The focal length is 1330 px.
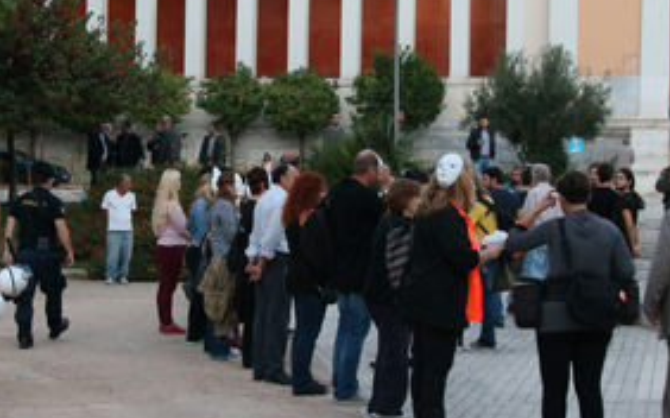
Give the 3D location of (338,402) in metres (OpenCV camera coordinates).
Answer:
(0.02, 1.53, 10.54)

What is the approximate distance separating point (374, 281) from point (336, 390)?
4.52 ft

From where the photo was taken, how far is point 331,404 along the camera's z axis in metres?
10.4

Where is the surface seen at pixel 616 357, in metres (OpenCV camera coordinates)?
(2.90, 1.54, 14.05)

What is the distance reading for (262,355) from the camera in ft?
38.2

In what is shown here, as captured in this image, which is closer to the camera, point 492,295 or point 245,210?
point 245,210

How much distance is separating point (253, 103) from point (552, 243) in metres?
33.4

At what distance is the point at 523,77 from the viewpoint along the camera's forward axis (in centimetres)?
3648

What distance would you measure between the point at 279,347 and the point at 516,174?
292 inches

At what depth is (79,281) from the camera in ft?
71.1

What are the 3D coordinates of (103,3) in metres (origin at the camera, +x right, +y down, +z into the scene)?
(-7.89, -7.01, 45.05)

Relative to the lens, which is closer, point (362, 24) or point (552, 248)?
point (552, 248)

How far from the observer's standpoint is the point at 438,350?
28.4ft

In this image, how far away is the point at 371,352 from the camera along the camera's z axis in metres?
13.6

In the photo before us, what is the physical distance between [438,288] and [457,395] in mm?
2757

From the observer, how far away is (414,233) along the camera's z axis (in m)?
8.82

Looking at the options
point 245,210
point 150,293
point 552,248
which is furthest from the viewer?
point 150,293

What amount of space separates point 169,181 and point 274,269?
4319 millimetres

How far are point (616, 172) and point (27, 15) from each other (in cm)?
1731

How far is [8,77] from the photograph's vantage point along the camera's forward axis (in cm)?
3034

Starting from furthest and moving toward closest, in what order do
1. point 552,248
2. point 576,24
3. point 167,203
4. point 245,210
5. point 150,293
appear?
point 576,24 > point 150,293 > point 167,203 > point 245,210 > point 552,248

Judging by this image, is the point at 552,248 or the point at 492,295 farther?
the point at 492,295

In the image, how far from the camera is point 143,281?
2193cm
